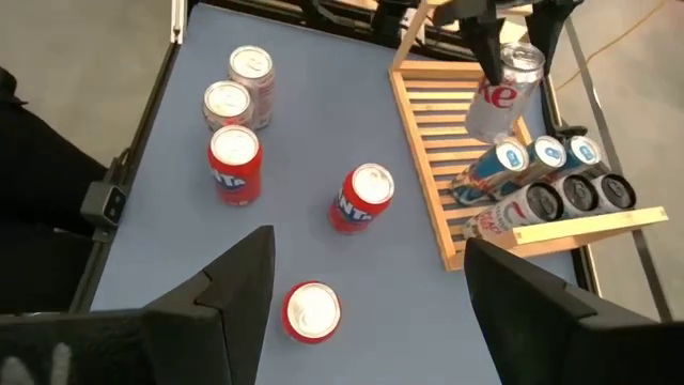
Prompt: True or false: from the camera, it is false that the red can near [236, 153] is right of the silver can near [499, 101]?
Response: True

Prompt: If x runs from the photo's left edge rightward, is the silver can near [499, 101]'s x minus the red can near [236, 153]'s x positive?
Response: Yes

Prompt: Of the right or left border of the picture, which does the shiny metal can near [227, 107] sit nearer to?
Response: Left

